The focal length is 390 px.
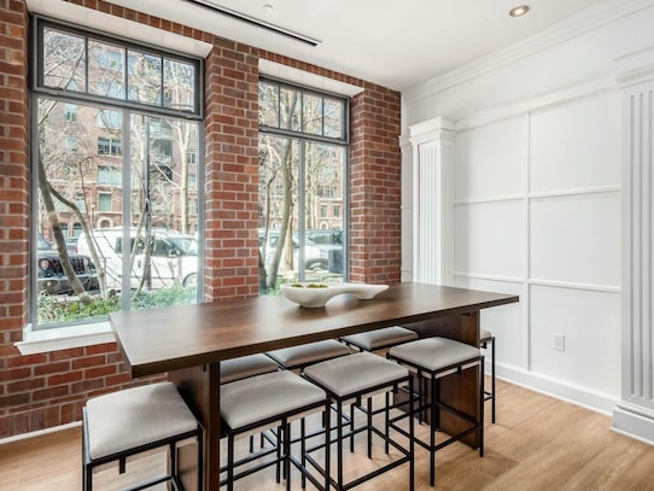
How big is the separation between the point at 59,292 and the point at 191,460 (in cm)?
189

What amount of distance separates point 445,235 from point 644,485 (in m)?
2.25

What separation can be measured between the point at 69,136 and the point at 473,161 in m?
3.32

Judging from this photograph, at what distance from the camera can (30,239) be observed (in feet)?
8.64

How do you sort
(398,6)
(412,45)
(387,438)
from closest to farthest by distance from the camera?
(387,438)
(398,6)
(412,45)

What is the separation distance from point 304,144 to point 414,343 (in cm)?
239

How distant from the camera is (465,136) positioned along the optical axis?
12.1 feet

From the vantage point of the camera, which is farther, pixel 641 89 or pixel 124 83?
pixel 124 83

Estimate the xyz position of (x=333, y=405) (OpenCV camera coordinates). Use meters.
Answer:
(0.05, 1.11, 2.67)

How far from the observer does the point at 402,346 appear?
89.9 inches

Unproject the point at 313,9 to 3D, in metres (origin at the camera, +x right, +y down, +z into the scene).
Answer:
(-0.10, -1.67, 2.77)

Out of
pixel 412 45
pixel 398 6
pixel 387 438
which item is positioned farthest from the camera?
pixel 412 45

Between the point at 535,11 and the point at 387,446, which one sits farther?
the point at 535,11

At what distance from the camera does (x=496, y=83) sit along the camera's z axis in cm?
343

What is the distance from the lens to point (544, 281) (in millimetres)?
3084

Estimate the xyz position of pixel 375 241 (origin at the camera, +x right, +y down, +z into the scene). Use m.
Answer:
(0.53, -0.04, 4.21)

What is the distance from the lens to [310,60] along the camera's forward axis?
3589 mm

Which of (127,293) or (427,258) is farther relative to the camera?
(427,258)

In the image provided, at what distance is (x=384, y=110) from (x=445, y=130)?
2.75 feet

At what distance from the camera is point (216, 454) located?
1419 millimetres

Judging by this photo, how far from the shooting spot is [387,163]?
4294 millimetres

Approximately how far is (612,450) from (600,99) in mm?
2304

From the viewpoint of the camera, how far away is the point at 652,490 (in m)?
1.92
